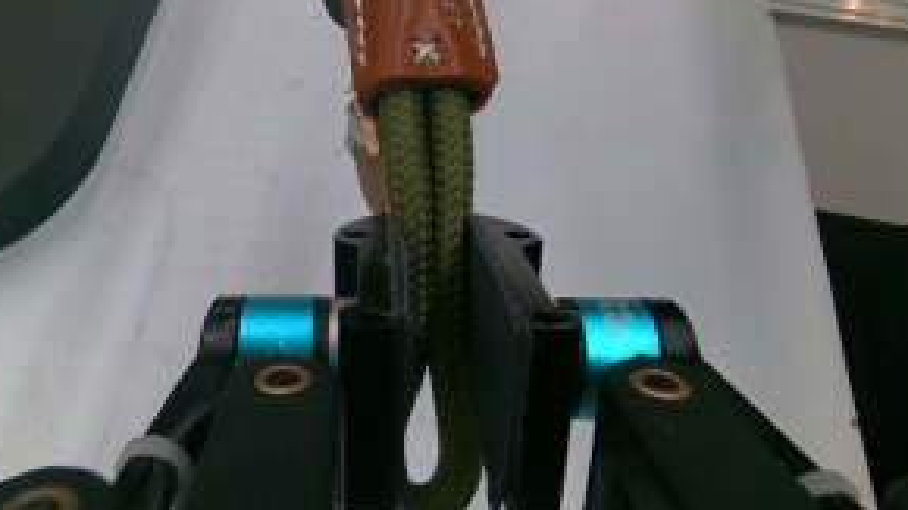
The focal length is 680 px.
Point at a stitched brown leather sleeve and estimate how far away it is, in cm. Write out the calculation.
Position in the image: (414, 14)
Edge pixels: (344, 21), (480, 0)
Size in the image = √((480 - 344)² + (21 - 0)²) = 138 px
Physical size ≈ 2.0 cm
Depth = focal length × physical size / size in the image = 680 × 2.0 / 138 = 9.9 cm
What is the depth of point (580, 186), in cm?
28.6
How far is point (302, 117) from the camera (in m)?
0.304
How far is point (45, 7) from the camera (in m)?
0.337
